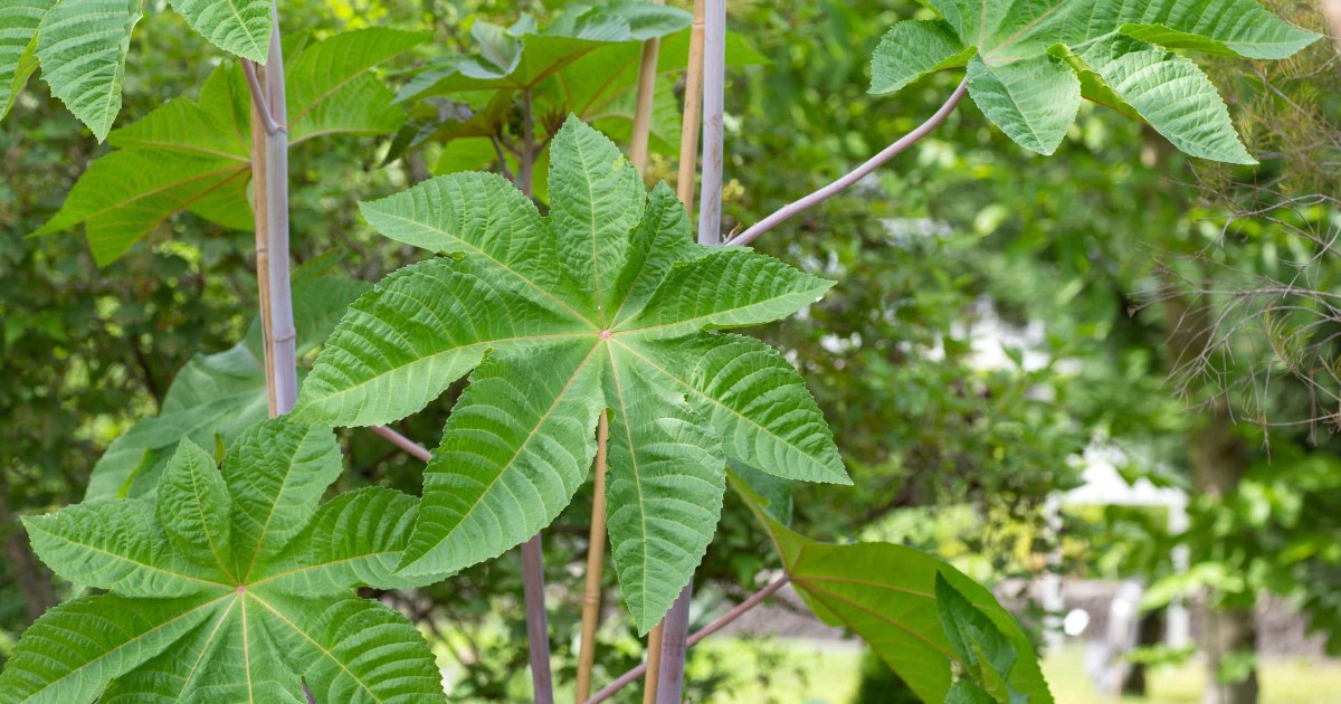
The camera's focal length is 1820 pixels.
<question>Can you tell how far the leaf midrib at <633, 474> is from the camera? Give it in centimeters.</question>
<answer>127.2</answer>
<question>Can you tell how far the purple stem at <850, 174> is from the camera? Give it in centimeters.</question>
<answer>142.7</answer>
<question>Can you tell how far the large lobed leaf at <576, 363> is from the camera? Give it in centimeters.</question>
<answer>132.1</answer>
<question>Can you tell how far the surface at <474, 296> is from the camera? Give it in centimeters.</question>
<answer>130.7</answer>
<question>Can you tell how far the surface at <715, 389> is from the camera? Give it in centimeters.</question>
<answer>129.2</answer>
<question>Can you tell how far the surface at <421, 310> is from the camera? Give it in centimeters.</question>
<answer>128.5</answer>
